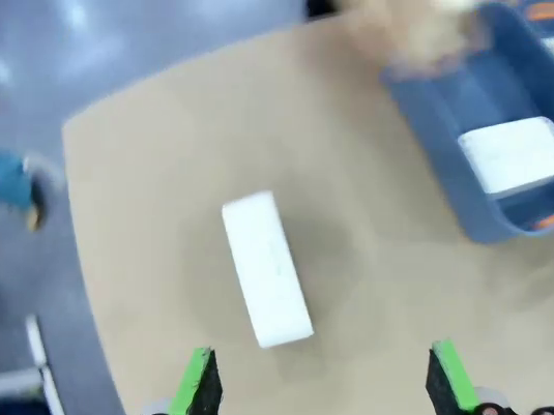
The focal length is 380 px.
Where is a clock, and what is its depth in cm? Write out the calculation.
Position in the image: (265, 269)
Edge pixels: (244, 198), (287, 342)
Size in the image = √((287 − 244)² + (342 − 198)²) = 150 px
Physical size ≈ 13.0 cm
Depth = focal length × physical size ÷ size in the image = 380 × 13.0 ÷ 150 = 32.9 cm
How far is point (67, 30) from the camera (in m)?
1.413
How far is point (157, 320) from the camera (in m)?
0.368
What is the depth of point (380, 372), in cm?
36.8
